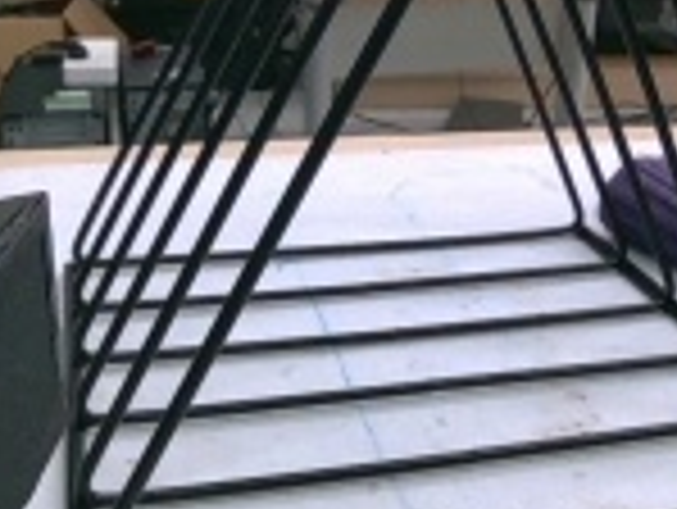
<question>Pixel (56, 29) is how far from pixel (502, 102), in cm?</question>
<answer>About 114.8 cm</answer>
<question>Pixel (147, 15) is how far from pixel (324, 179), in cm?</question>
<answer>About 240.8 cm</answer>
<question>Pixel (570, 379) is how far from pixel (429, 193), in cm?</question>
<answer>About 14.7 cm</answer>
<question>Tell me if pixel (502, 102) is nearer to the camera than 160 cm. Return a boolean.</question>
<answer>False</answer>
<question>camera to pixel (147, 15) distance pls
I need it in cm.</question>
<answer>About 268.5 cm</answer>
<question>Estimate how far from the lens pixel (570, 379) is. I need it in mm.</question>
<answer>About 279 mm</answer>
